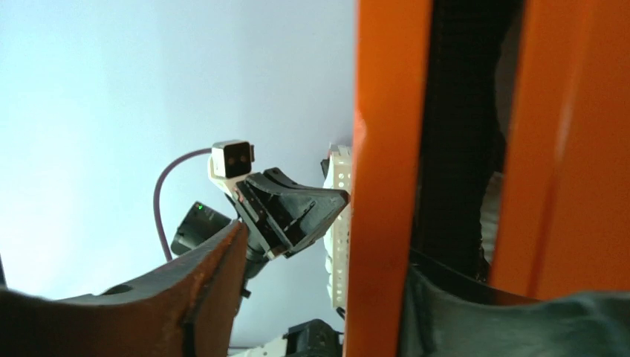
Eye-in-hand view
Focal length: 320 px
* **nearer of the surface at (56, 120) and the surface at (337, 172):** The surface at (337, 172).
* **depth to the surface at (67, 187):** 76.4 centimeters.
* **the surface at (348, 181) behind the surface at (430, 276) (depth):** 45.8 centimeters.
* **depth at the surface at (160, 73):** 69.9 centimeters.
